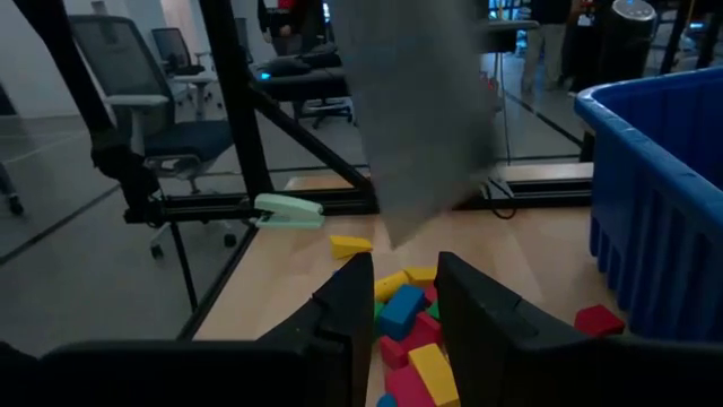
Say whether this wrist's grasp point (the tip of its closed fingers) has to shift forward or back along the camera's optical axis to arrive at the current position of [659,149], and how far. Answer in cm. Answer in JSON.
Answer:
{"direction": "forward", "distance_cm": 16.2}

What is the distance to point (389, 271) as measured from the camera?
1.662 feet

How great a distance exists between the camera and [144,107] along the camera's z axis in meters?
1.522

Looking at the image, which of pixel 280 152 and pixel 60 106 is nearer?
pixel 280 152

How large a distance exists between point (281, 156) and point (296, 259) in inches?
105.30

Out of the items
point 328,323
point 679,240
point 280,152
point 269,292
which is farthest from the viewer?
point 280,152

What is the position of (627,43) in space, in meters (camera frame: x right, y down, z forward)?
(0.824, -0.508, 1.134)

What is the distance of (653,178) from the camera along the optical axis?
25.8cm

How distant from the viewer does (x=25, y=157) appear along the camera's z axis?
329.9cm

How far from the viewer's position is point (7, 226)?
2.277 metres

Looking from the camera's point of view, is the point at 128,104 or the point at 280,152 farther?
the point at 280,152

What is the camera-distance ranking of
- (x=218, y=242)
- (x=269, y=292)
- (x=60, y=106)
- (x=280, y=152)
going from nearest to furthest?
(x=269, y=292)
(x=218, y=242)
(x=280, y=152)
(x=60, y=106)

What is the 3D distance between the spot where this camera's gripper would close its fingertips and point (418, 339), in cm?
30.1

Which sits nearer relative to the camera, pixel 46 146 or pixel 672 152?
pixel 672 152

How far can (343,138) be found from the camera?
11.165ft

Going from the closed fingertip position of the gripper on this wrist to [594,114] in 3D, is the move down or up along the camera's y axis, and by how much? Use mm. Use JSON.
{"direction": "up", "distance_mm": 108}

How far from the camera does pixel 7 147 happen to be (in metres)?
3.495

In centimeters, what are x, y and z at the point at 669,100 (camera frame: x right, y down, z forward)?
(33.9, -11.7, 40.3)

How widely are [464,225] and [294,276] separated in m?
0.283

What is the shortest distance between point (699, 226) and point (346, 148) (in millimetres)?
2990

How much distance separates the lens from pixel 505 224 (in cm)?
58.9

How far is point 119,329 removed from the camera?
144.1 centimetres

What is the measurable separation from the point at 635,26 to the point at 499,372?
1.432 meters

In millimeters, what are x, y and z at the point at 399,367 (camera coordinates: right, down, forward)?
(34, 159, 356)

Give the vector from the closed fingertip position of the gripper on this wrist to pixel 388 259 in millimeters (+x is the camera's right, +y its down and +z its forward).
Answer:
(23, 60, 422)

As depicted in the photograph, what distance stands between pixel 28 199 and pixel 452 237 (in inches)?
130.20

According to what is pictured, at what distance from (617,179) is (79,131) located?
504.1 cm
